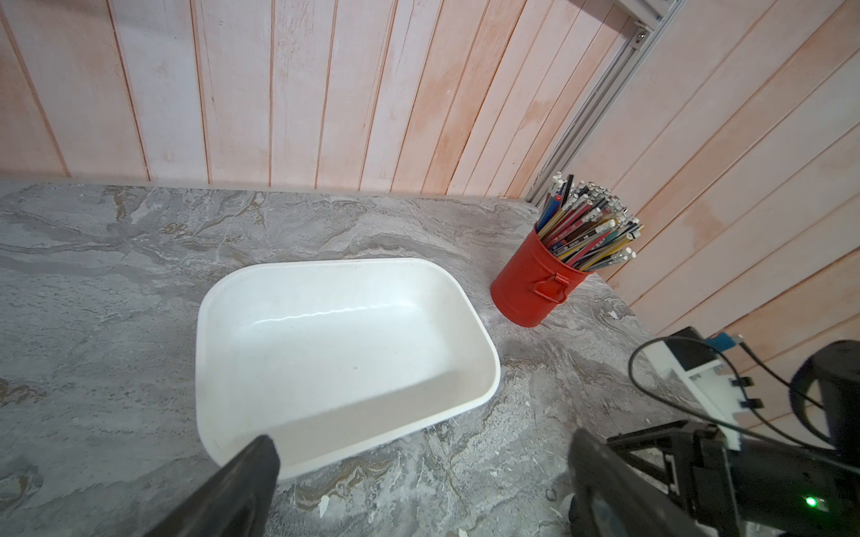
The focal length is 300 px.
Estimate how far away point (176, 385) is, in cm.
24.1
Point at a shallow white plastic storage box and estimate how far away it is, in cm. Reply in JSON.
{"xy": [345, 353], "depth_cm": 30.2}
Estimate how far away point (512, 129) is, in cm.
58.6
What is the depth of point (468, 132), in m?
0.54
